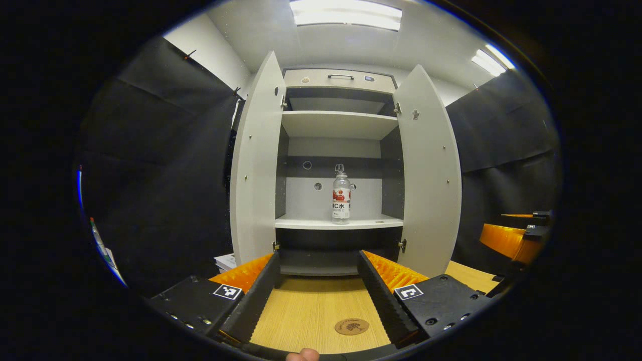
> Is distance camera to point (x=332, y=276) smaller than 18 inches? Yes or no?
No.
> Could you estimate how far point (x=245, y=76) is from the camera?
129.4 centimetres.
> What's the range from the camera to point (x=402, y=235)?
49.4 centimetres.
